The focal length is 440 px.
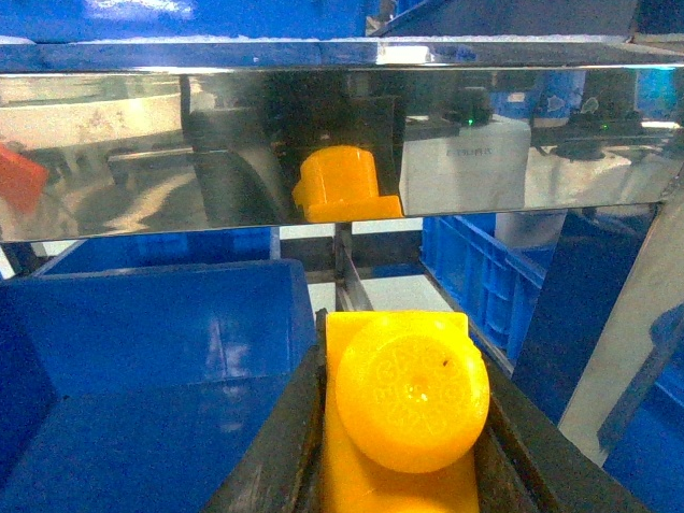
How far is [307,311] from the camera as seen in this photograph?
0.44m

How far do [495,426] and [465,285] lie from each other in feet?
2.37

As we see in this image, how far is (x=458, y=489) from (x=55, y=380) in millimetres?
627

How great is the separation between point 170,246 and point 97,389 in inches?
16.47

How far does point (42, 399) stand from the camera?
0.53 m

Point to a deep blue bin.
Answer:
[160, 354]

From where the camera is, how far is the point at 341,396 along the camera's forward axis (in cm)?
7.1

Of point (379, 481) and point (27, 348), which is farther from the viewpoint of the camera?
point (27, 348)

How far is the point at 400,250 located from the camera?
103.0 centimetres

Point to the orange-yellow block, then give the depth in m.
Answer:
(412, 397), 0.068 m

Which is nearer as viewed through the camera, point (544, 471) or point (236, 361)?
point (544, 471)

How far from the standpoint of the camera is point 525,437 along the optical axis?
2.52 inches

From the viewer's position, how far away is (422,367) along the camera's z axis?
2.77 inches

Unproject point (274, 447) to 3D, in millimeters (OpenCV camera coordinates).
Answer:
(-10, 29, 65)

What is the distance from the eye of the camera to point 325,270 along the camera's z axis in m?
1.03

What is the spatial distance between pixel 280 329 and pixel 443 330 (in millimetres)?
506

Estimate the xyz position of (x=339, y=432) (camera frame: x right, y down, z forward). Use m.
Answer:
(0.000, 0.030, 0.073)

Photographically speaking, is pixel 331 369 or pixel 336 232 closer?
pixel 331 369

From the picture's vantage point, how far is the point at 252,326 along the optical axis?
559 mm

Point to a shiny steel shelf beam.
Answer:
(342, 139)
